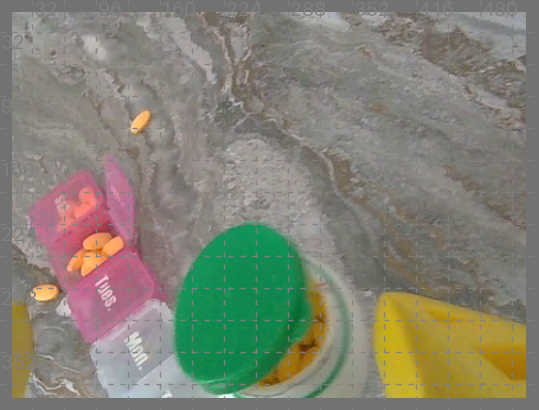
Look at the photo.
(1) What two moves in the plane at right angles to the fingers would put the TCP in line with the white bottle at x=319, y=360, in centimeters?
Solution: right 2.8 cm; down 2.3 cm
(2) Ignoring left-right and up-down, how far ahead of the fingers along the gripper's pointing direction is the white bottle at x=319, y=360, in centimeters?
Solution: 1.0 cm
